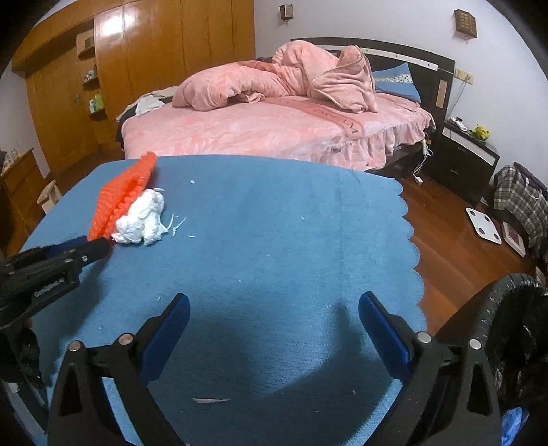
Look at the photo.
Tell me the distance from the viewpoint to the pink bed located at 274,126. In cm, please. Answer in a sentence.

The pink bed located at 274,126 sits 54.2 cm from the camera.

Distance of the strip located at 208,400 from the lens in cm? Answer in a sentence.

In camera coordinates, the strip located at 208,400 has a depth of 8.8 cm.

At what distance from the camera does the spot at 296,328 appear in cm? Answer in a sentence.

The distance between the lens and the spot at 296,328 is 12.2 cm.

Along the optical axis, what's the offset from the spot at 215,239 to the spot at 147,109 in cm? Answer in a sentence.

Depth-wise, the spot at 147,109 exceeds the spot at 215,239 by 82.2 cm.

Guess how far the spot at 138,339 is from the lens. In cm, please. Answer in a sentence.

In camera coordinates, the spot at 138,339 has a depth of 6.3 cm.

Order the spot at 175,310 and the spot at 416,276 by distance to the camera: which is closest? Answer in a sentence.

Weighing the spot at 175,310 against the spot at 416,276 for camera distance, the nearer is the spot at 175,310.

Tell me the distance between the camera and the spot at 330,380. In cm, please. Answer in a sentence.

The spot at 330,380 appears at a camera distance of 9.7 cm.

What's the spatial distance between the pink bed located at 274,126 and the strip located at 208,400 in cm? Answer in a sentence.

The vector from the pink bed located at 274,126 to the strip located at 208,400 has a length of 60.6 cm.

